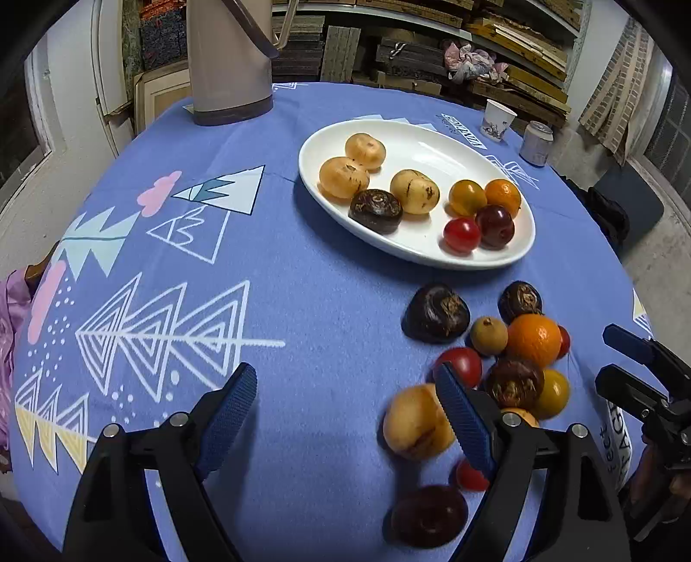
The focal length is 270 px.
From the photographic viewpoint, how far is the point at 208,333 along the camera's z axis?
0.16 metres

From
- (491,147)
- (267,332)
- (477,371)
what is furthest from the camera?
(491,147)

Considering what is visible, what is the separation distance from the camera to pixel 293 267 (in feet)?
0.65

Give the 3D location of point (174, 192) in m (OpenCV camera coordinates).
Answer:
(-0.195, -0.115, 0.239)

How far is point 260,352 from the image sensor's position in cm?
15.9

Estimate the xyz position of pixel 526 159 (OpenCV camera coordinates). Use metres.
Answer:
(0.385, -0.288, 0.417)

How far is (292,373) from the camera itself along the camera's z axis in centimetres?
15.5

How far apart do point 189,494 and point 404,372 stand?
14.3 cm

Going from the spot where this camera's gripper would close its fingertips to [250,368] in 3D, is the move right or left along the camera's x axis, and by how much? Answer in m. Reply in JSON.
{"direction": "left", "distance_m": 0.044}

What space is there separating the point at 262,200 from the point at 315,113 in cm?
26.7

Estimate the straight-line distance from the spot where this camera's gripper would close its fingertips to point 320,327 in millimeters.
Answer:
49

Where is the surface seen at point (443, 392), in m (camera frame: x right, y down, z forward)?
(0.043, 0.043, 0.105)

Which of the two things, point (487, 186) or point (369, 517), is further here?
point (487, 186)

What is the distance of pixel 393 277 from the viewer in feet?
0.67

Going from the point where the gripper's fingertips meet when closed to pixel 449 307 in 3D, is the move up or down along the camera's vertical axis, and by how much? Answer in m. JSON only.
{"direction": "up", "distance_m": 0.026}

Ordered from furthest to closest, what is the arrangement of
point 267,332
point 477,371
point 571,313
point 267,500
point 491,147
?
point 491,147 > point 571,313 > point 267,332 > point 477,371 > point 267,500

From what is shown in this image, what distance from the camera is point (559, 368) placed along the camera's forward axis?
0.17 metres

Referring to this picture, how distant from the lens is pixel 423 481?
12.4cm

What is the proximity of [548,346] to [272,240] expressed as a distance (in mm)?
227

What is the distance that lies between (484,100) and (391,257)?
4.802 feet

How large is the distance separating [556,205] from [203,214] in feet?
1.70

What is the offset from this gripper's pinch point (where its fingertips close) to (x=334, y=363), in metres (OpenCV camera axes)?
(-0.007, 0.008, 0.031)

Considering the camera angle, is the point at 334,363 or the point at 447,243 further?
the point at 447,243

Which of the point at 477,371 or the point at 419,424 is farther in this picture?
the point at 477,371

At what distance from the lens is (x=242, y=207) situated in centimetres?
23.2

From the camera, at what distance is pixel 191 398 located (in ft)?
0.44

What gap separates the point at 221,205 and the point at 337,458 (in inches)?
9.41
